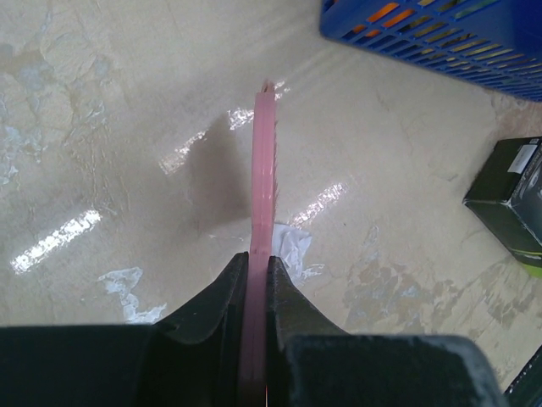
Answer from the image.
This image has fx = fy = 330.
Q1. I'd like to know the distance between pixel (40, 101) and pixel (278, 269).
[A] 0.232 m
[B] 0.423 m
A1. A

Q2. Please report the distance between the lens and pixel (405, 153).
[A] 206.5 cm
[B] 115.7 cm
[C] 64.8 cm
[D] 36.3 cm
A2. D

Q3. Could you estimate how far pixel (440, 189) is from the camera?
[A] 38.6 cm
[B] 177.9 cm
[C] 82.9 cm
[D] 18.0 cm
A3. A

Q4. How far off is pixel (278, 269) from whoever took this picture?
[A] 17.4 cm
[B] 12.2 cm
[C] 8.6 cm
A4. B

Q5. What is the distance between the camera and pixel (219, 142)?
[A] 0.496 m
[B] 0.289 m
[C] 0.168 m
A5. B

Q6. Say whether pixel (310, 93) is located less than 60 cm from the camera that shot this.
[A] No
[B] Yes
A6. B

